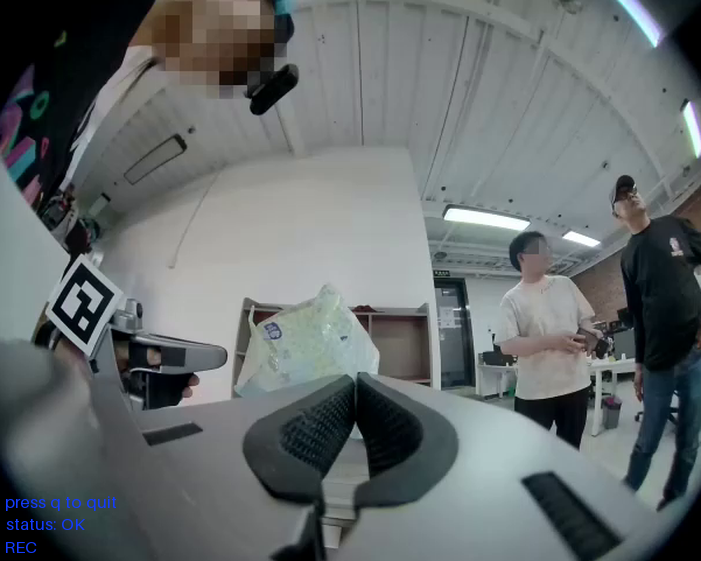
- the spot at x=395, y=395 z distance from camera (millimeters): 76
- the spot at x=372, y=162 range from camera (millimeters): 975
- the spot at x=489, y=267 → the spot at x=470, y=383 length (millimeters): 1867
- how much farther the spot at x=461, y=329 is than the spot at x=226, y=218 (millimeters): 1567
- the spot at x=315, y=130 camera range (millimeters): 973
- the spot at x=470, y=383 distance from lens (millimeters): 2158
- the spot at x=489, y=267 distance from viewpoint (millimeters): 2421
